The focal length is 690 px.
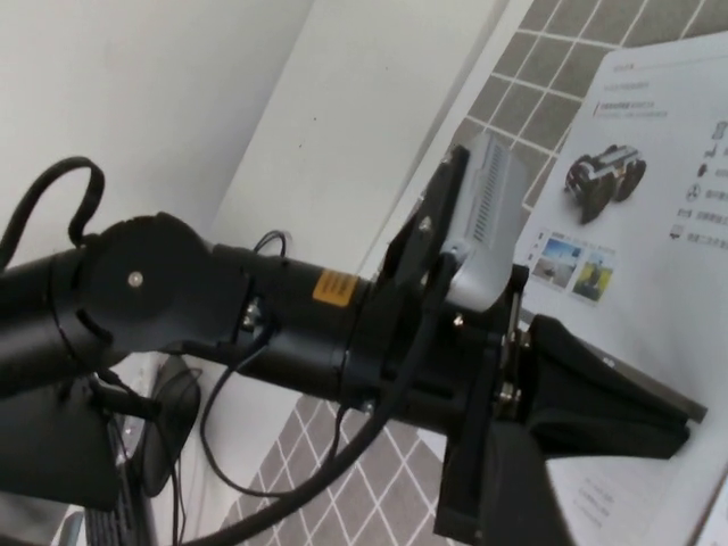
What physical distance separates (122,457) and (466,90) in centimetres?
77.0

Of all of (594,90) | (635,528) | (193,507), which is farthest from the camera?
(193,507)

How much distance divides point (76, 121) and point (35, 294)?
912 millimetres

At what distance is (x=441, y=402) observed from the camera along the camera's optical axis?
26.1 cm

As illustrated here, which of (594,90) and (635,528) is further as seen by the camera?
(594,90)

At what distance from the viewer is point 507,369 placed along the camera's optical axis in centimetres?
27.1

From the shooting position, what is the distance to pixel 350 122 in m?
0.801

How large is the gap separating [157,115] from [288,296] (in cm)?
96.1

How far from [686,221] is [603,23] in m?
0.185

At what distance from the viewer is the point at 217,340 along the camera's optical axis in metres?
0.270

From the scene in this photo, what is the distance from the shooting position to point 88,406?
3.010ft

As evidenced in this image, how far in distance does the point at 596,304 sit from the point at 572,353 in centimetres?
11.2

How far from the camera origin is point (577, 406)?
0.268 m

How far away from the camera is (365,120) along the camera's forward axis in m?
0.763

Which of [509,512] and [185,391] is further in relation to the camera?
[185,391]

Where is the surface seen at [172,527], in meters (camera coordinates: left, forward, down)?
(0.232, 0.851, 0.293)

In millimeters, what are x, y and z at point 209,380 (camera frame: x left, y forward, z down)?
(204, 930, 125)

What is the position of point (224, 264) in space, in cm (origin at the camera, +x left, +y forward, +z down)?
(5.5, 27.5, -0.9)

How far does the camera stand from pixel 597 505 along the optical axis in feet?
1.105

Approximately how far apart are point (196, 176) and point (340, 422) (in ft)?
2.476

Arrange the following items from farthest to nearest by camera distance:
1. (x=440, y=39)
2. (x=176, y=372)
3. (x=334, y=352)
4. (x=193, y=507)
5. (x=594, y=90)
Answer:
(x=176, y=372)
(x=193, y=507)
(x=440, y=39)
(x=594, y=90)
(x=334, y=352)

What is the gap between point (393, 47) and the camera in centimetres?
75.8
